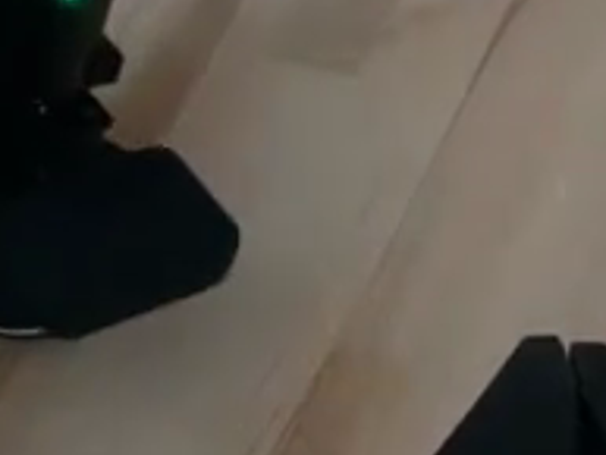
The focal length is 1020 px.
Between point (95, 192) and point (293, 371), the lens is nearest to point (95, 192).
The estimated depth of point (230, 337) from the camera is 0.373 m.
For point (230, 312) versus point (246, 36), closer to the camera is point (230, 312).
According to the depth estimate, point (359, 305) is 0.363 m from the camera.
